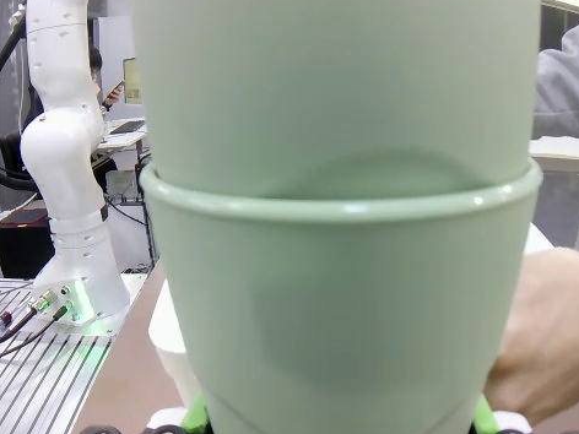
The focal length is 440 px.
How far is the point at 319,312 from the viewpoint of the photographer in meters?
0.06

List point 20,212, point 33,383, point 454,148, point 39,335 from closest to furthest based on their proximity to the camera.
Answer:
point 454,148
point 33,383
point 39,335
point 20,212

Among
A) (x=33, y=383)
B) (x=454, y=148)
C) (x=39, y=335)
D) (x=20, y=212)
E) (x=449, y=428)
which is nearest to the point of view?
(x=454, y=148)

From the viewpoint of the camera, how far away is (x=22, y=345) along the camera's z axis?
0.69 meters

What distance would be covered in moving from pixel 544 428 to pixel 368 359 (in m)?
0.41

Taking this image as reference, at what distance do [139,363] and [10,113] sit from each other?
16.071 feet

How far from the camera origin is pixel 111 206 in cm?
256.6

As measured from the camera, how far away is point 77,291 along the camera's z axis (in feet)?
2.50

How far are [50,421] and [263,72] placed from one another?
0.68m

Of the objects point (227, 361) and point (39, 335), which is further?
point (39, 335)

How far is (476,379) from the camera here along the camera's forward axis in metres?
0.07

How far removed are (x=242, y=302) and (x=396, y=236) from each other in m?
0.03

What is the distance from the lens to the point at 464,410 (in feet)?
0.25

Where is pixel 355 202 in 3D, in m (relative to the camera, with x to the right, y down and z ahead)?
(0.008, -0.002, 0.056)

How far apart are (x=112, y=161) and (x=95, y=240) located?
6.671ft

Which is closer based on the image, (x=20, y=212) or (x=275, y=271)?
(x=275, y=271)

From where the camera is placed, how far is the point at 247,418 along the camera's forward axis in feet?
0.25

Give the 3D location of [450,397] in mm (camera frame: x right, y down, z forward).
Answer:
(29, 32, 71)

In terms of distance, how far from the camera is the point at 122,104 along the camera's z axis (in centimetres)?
335.9

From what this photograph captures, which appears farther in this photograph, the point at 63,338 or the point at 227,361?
the point at 63,338

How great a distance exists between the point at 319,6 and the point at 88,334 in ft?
2.70

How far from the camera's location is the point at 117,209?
2.50 meters

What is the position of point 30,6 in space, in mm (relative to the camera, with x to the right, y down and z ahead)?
(-449, -364, 608)
